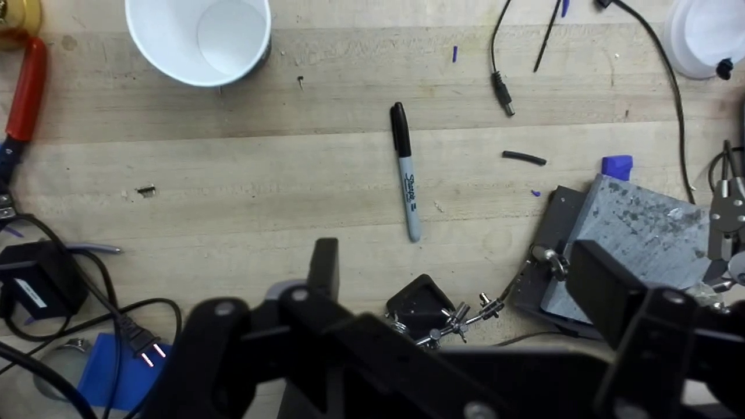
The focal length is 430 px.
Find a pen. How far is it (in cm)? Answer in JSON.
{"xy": [402, 144], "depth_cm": 39.9}
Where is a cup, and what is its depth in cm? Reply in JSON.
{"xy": [200, 38], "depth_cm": 36.3}
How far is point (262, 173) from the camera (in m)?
0.404
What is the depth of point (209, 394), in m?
0.080
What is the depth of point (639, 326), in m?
0.095
